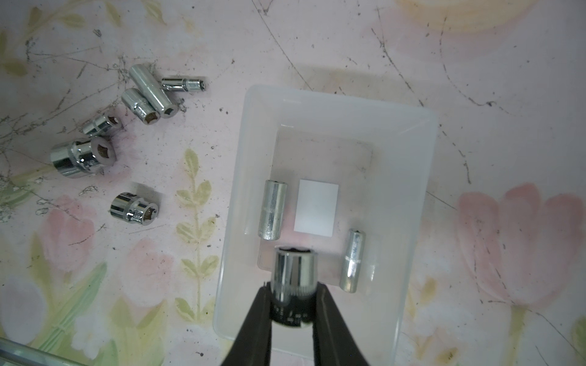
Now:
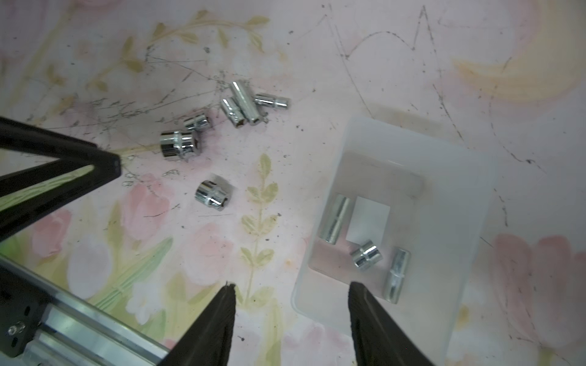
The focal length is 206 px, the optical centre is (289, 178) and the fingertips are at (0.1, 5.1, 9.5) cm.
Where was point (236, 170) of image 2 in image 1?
[160, 174]
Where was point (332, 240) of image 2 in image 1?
[274, 235]
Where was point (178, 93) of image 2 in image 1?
[75, 94]
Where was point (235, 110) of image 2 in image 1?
[140, 103]
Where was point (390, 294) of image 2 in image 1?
[347, 283]
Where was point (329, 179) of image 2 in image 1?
[266, 165]
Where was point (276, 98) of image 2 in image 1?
[187, 80]
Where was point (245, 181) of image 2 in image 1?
[173, 185]
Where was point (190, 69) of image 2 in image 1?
[83, 61]
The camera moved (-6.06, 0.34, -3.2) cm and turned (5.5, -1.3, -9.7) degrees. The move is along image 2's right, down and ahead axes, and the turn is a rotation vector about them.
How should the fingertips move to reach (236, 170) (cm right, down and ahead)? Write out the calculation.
Same point in image 1: (160, 174)
Lens distortion: small
Without the rotation = (160, 174) rotated by (-5.5, 1.3, 9.7) degrees = (167, 173)
Disparity in x = 167 − 236 = -69 px
Pixels from centre = 167 − 289 = -122 px
Depth = (focal length × move right − pixels from centre × move ahead) ÷ disparity = (206 × (-6.06) − (-122) × (-3.2)) ÷ (-69) = (-1248.36 − 390.4) ÷ (-69) = -1638.76 ÷ (-69) = 23.8 cm
Right of the camera = (x − centre x) × depth ÷ focal length = (236 − 289) × 23.8 ÷ 206 = -6.1 cm
Down from the camera = (y − centre y) × depth ÷ focal length = (170 − 178) × 23.8 ÷ 206 = -0.9 cm
From the fingertips = (right, down, depth) − fingertips = (-6.1, -0.9, 23.8) − (0.1, 5.1, 9.5) = (-6.2, -6.0, 14.3) cm
Between the fingers? no
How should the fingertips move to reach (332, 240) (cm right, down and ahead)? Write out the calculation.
Same point in image 1: (274, 235)
Lens distortion: small
Without the rotation = (274, 235) rotated by (-5.5, 1.3, 9.7) degrees = (267, 254)
Disparity in x = 267 − 332 = -65 px
Pixels from centre = 267 − 289 = -22 px
Depth = (focal length × move right − pixels from centre × move ahead) ÷ disparity = (206 × (-6.06) − (-22) × (-3.2)) ÷ (-65) = (-1248.36 − 70.4) ÷ (-65) = -1318.76 ÷ (-65) = 20.3 cm
Right of the camera ≈ 4.2 cm
Down from the camera ≈ 5.7 cm
From the fingertips = (right, down, depth) − fingertips = (4.2, 5.7, 20.3) − (0.1, 5.1, 9.5) = (4.1, 0.6, 10.8) cm
Between the fingers? no
